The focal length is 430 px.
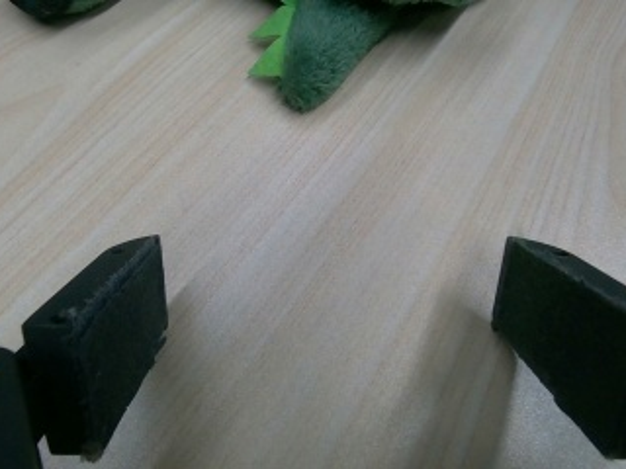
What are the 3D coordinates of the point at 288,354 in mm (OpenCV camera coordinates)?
(-6, 28, 100)

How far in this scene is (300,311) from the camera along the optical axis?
105mm

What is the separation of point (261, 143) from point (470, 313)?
7.6 centimetres

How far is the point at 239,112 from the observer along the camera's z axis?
0.134 meters

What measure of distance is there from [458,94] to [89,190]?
0.119m

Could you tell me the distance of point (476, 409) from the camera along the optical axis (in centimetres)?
9.6

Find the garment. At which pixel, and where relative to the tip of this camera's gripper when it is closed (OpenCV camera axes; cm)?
(319, 49), offset (-0.2, -6.3, 1.3)

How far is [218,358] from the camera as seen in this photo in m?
0.098

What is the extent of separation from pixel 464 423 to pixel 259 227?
68 mm

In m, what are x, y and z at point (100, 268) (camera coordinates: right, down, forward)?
(-0.037, 0.006, 0.071)

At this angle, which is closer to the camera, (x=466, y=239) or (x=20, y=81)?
(x=466, y=239)

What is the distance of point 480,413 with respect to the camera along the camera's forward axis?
0.314ft

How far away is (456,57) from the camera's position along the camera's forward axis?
0.150 m

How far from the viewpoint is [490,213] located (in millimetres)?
120

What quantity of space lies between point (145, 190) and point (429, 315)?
84mm

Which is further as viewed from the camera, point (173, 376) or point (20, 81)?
point (20, 81)

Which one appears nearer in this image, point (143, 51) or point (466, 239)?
point (466, 239)

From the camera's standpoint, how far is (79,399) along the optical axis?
0.059 metres
